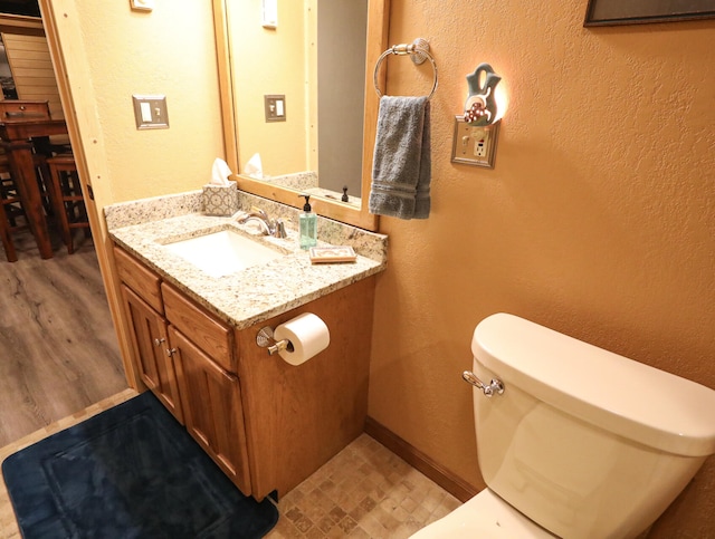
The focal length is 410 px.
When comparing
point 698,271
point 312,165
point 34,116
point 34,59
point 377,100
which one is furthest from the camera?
point 34,59

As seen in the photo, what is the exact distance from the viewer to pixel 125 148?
1.58m

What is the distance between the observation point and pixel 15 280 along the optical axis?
9.73ft

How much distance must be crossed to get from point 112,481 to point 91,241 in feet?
9.55

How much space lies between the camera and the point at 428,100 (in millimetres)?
1094

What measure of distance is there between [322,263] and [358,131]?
0.46m

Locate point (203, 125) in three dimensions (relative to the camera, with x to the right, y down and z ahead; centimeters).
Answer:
(-66, -62, 177)

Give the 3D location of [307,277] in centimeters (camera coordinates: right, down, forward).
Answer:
(-15, 2, 125)

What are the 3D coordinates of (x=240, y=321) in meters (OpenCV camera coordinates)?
(-0.29, 0.13, 1.02)

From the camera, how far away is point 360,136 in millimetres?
1354

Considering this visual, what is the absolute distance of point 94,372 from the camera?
6.77ft

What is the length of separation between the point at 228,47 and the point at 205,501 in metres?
1.72

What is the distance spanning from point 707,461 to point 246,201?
175 cm

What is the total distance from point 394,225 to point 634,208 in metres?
0.65

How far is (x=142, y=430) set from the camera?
171 cm

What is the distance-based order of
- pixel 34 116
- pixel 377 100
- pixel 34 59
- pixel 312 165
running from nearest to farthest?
1. pixel 377 100
2. pixel 312 165
3. pixel 34 116
4. pixel 34 59

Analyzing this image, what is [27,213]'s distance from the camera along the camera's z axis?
3.32 meters

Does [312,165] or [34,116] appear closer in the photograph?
[312,165]

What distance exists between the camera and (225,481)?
1.50 metres

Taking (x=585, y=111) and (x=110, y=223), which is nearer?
(x=585, y=111)

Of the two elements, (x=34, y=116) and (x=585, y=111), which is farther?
(x=34, y=116)

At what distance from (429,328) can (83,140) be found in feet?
4.57

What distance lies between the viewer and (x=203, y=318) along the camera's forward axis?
3.85 feet
